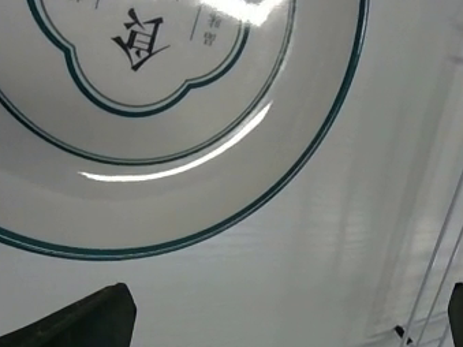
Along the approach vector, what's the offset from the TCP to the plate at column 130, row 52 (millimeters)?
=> about 90 millimeters
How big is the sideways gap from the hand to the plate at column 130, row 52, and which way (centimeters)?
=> 5.8 centimeters to the left
